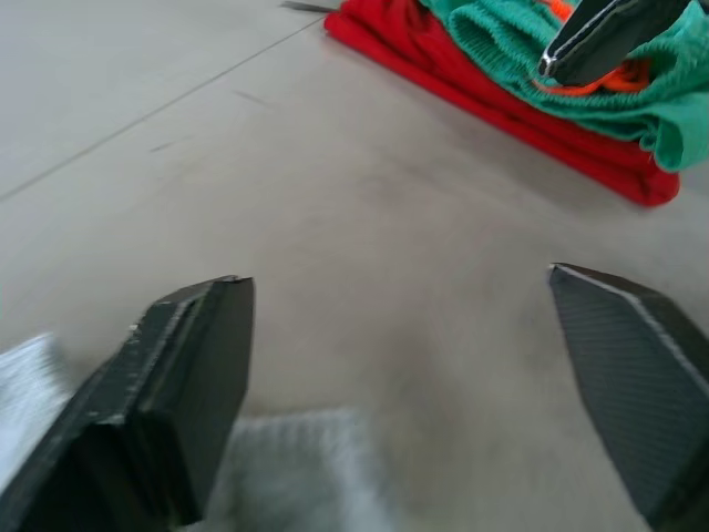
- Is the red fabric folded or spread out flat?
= It's folded.
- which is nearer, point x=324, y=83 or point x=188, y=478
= point x=188, y=478
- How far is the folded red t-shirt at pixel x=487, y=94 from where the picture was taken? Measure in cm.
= 25.4
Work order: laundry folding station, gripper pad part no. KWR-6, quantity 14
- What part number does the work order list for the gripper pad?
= KWR-6
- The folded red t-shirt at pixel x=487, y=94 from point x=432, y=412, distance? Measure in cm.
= 19.8
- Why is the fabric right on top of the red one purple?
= It isn't purple; it's green.
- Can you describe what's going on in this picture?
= A gripper's dark jaws reach in over a pale, slightly marked surface. Folded red and green fabric with some orange on it sits at the upper right, and blurry whitish fabric lies at the lower left.
